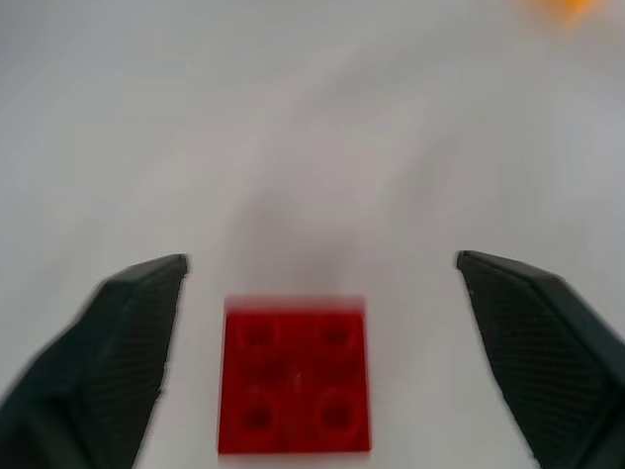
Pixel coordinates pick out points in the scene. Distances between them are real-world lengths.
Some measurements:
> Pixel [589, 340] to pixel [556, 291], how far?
0.5 inches
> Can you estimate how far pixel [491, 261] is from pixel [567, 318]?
1.0 inches
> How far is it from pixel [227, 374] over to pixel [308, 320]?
0.9 inches
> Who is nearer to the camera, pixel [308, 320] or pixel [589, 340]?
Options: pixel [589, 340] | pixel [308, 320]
pixel [589, 340]
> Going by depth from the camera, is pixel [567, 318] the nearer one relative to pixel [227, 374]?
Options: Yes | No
Yes
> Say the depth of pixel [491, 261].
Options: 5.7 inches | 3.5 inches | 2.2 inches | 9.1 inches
3.5 inches
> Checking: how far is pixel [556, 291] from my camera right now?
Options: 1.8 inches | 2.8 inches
2.8 inches
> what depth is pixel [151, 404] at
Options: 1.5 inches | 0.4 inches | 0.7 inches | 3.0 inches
3.0 inches
